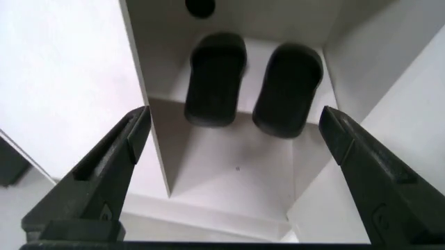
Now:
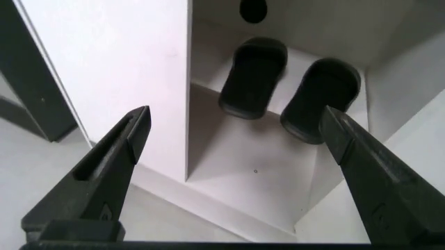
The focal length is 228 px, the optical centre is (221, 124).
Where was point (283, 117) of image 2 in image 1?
[255, 115]
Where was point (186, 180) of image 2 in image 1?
[170, 196]
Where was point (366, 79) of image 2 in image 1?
[326, 57]
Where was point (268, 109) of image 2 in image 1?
[238, 110]
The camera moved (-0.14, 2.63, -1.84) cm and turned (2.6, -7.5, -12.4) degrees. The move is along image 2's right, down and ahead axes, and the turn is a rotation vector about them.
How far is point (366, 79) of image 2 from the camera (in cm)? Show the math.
Same point in image 1: (326, 57)
Lens distortion: small
Without the rotation = (326, 57) rotated by (-2.6, 7.5, 12.4) degrees = (375, 92)
Shift in y = 92 − 79 = 13 px
Pixels from centre = 92 − 124 = -32 px
Depth = (focal length × move down − pixels from centre × move ahead) ÷ shift = (228 × 2.63 − (-32) × (-1.84)) ÷ 13 = (599.64 − 58.88) ÷ 13 = 540.76 ÷ 13 = 41.6 cm
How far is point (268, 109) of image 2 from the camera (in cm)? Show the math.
Same point in image 1: (238, 110)
Lens distortion: small
Without the rotation = (238, 110) rotated by (-2.6, 7.5, 12.4) degrees = (270, 127)
Shift in y = 127 − 109 = 18 px
Pixels from centre = 127 − 124 = 3 px
Depth = (focal length × move down − pixels from centre × move ahead) ÷ shift = (228 × 2.63 − 3 × (-1.84)) ÷ 18 = (599.64 − (-5.52)) ÷ 18 = 605.16 ÷ 18 = 33.6 cm
